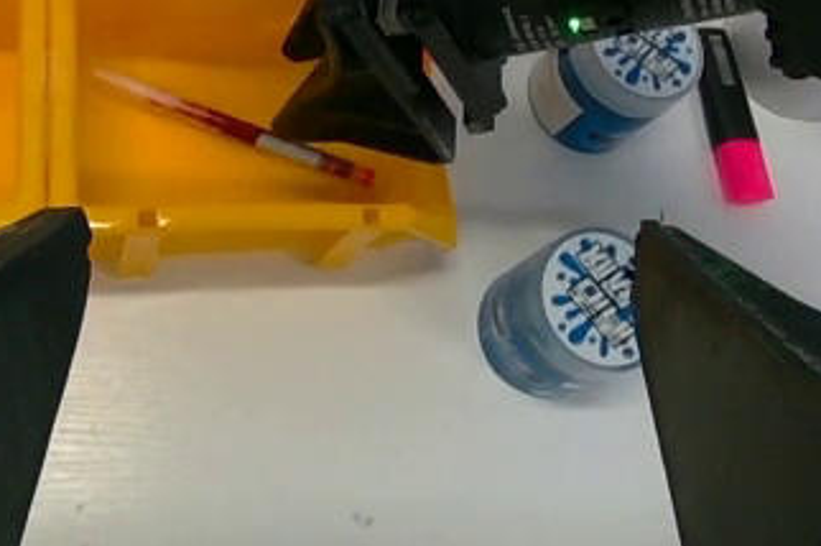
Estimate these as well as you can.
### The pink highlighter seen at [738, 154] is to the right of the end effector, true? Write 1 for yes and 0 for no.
1

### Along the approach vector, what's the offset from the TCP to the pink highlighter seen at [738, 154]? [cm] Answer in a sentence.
The gripper's remaining advance to be level with the pink highlighter seen at [738, 154] is 25.4 cm.

